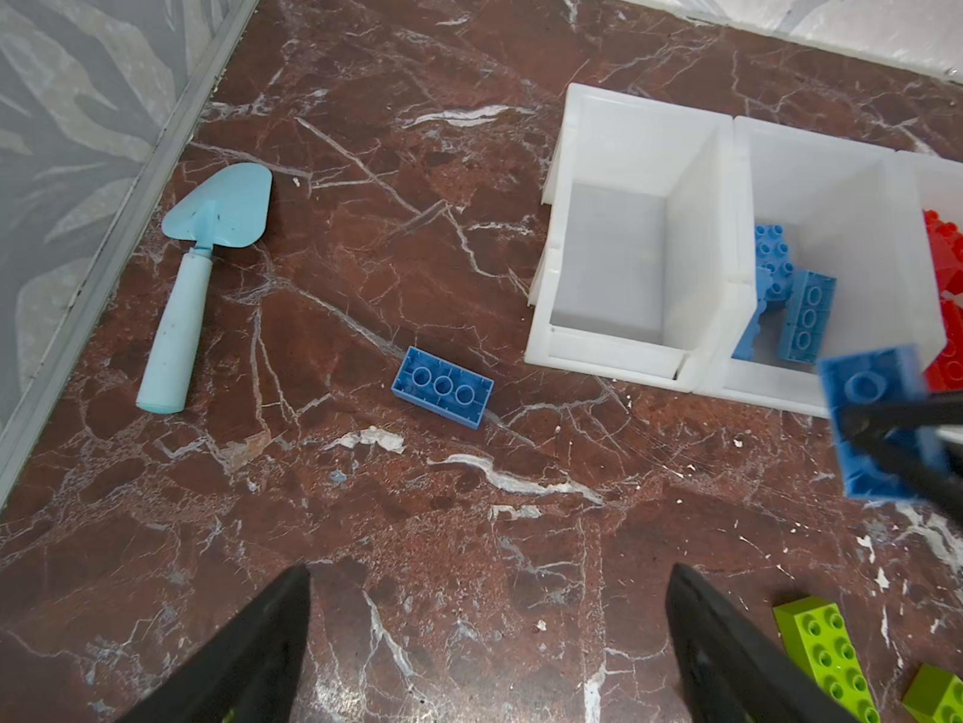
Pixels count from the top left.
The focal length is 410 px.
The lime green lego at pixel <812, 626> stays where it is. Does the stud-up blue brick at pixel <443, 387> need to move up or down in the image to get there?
Down.
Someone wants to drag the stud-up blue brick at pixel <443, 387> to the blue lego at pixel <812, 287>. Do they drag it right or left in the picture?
Right.
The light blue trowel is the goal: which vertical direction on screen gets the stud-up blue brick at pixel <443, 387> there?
Up.
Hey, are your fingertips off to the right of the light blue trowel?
Yes.
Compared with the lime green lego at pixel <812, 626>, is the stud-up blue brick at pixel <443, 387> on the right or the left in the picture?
Left.
